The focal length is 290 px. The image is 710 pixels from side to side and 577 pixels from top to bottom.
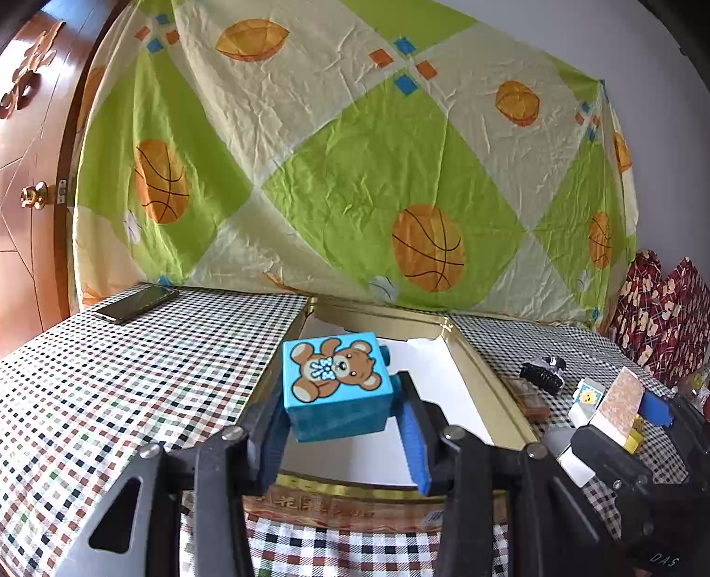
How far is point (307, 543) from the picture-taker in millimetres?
107

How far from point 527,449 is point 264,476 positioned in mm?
77

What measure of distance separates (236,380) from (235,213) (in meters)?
0.32

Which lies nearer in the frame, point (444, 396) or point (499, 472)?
point (499, 472)

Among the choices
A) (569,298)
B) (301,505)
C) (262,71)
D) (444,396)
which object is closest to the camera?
(301,505)

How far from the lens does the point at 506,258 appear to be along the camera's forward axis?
53.5 centimetres

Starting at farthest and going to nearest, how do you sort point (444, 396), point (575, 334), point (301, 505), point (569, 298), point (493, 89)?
point (569, 298) > point (575, 334) > point (493, 89) > point (444, 396) > point (301, 505)

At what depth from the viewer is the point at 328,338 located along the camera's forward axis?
0.11 metres

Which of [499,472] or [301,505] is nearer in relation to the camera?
[499,472]

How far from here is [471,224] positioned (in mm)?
506

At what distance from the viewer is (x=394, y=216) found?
484 mm

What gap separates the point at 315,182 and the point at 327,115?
12.5cm

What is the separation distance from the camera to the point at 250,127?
408 millimetres

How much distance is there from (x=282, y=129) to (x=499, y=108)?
1.452 feet

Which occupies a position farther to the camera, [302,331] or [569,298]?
[569,298]

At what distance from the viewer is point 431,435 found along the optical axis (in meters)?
0.07

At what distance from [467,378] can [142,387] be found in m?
0.33

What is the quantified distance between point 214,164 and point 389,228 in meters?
0.34

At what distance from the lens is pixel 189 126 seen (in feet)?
1.28

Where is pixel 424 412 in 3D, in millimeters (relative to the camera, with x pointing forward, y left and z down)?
(87, -24, 41)

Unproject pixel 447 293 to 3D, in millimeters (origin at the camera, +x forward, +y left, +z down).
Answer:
(537, -181, 8)

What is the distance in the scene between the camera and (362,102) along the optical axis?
42.2 centimetres

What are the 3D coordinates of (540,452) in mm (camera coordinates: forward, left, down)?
(60, -55, 47)
